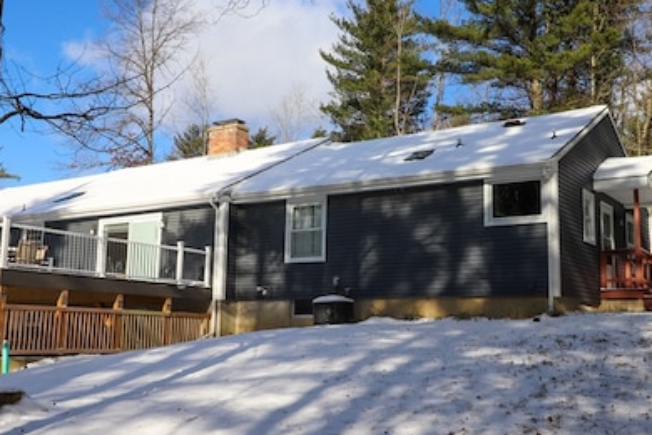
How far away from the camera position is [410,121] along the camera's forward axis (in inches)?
1346

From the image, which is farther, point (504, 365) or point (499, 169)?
point (499, 169)

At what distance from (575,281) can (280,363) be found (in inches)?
296

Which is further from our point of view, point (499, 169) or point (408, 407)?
point (499, 169)

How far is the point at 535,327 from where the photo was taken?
11.7 metres

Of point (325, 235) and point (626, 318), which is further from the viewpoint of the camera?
point (325, 235)

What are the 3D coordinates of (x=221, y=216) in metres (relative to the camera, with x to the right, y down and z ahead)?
(-2.51, -0.01, 17.60)

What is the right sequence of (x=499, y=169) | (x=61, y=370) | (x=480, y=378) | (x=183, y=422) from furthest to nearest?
(x=499, y=169), (x=61, y=370), (x=480, y=378), (x=183, y=422)

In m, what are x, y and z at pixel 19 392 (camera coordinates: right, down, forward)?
(-3.27, 1.87, 7.77)

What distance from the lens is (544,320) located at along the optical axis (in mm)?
12422

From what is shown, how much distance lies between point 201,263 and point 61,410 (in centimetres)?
1004

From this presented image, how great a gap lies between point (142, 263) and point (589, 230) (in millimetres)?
10105

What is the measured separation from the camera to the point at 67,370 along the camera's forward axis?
1067 cm

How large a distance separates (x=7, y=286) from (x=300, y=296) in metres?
6.13

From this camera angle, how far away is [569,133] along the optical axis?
51.1ft

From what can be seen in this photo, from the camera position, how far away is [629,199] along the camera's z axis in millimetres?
17912

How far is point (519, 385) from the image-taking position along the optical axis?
8.04 metres

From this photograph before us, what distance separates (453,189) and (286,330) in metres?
4.59

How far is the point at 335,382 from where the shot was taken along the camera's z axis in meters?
8.57

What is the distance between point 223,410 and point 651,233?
52.7 feet

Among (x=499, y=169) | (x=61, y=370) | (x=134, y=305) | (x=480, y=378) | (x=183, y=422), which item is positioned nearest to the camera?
(x=183, y=422)

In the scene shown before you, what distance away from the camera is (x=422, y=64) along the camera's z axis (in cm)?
3293

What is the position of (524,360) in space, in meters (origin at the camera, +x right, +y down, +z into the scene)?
(2.50, 1.81, 9.27)
